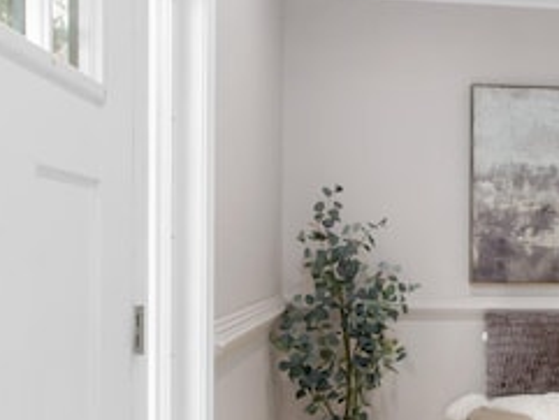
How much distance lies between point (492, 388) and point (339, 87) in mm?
1552

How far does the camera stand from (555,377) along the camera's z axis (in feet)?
10.4

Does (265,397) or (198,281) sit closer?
(198,281)

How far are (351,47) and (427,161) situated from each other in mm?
622

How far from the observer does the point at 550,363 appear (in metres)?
3.19

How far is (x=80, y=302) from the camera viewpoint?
1.28m

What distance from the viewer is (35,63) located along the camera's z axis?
3.81ft

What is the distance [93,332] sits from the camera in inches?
52.4

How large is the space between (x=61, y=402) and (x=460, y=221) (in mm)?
2452

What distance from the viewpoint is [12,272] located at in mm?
1081

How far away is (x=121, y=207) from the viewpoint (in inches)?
58.0

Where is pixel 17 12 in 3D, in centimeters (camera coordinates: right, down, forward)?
(-34, -27, 116)

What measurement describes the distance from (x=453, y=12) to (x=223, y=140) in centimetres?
173

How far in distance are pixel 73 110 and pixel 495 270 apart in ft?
8.00

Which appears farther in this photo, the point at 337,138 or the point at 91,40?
the point at 337,138

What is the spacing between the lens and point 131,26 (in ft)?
5.11

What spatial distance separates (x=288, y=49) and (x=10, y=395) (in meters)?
2.66

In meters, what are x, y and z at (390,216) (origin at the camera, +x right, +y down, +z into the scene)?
(0.52, 0.03, 3.39)

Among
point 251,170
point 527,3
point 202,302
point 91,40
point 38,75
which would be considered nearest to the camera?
point 38,75

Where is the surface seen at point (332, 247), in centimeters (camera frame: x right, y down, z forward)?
(23, 16, 312)

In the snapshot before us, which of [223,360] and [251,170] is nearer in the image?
[223,360]

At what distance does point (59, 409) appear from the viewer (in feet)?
3.94

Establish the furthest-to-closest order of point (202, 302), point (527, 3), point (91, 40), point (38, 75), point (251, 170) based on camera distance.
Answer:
point (527, 3) → point (251, 170) → point (202, 302) → point (91, 40) → point (38, 75)
